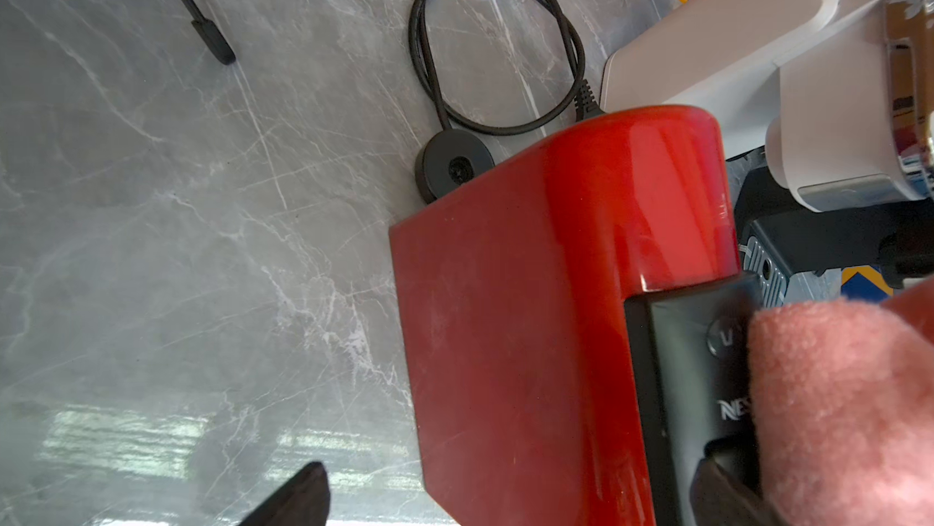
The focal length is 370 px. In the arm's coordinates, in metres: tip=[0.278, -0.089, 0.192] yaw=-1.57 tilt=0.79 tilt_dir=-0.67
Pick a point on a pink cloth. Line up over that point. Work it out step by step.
Pink cloth: pixel (902, 394)
Going straight down, the gripper lands at: (369, 383)
Error right in the picture ≈ 0.074 m
Error up in the picture ≈ 0.021 m (as if seen from straight overhead; perspective puts the point's pixel below the landing spot)
Picture right, in the arm's axes = (cos(yaw), sin(yaw)) = (cos(-1.57), sin(-1.57)) = (0.001, -1.000)
Picture up, in the arm's axes = (-sin(yaw), cos(yaw)) = (1.000, 0.001)
Move = error right × picture right + error up × picture up = 0.074 × (0.001, -1.000) + 0.021 × (1.000, 0.001) = (0.021, -0.074) m
Goal = tip + move = (0.278, -0.089) + (0.021, -0.074) = (0.299, -0.163) m
Length of the move = √(0.021² + (-0.074)²) = 0.077 m
Lined up already (within 0.02 m)? 0.077 ≥ 0.02, so no
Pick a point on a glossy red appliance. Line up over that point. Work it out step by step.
Glossy red appliance: pixel (596, 221)
Going straight down, the gripper lands at: (369, 383)
Error right in the picture ≈ 0.032 m
Error up in the picture ≈ 0.068 m
Picture right, in the arm's axes = (cos(yaw), sin(yaw)) = (cos(-1.57), sin(-1.57)) = (0.001, -1.000)
Picture up, in the arm's axes = (-sin(yaw), cos(yaw)) = (1.000, 0.001)
Move = error right × picture right + error up × picture up = 0.032 × (0.001, -1.000) + 0.068 × (1.000, 0.001) = (0.068, -0.032) m
Goal = tip + move = (0.278, -0.089) + (0.068, -0.032) = (0.346, -0.121) m
Length of the move = √(0.068² + (-0.032)²) = 0.075 m
Lined up already (within 0.02 m)? 0.075 ≥ 0.02, so no
